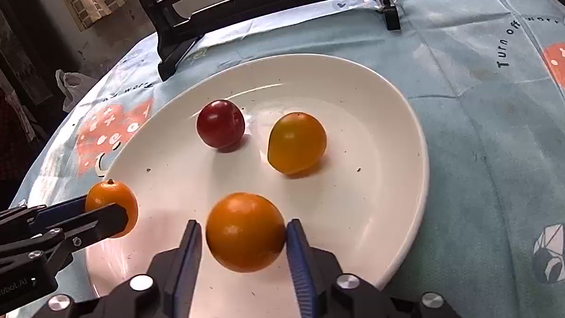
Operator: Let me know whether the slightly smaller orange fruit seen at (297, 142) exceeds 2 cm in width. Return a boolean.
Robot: true
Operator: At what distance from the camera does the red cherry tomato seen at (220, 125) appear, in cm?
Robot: 22.4 cm
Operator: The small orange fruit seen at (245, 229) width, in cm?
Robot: 3.3 cm
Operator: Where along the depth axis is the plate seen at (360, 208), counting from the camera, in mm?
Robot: 160 mm
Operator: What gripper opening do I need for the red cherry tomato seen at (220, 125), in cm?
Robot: 3.8 cm
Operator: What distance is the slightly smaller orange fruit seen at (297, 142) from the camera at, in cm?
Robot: 17.9 cm
